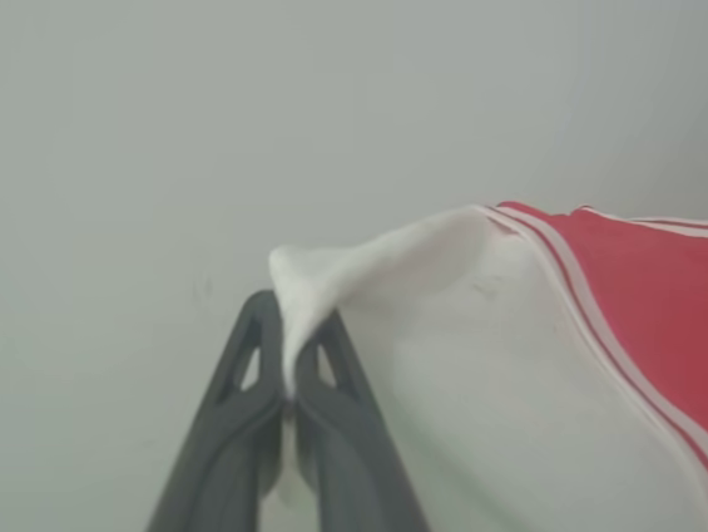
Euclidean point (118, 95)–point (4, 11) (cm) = 8.9
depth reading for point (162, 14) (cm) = 42.2
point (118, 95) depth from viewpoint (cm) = 42.4
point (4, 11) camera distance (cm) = 38.9
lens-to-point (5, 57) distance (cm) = 39.5
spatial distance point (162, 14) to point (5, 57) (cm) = 11.0
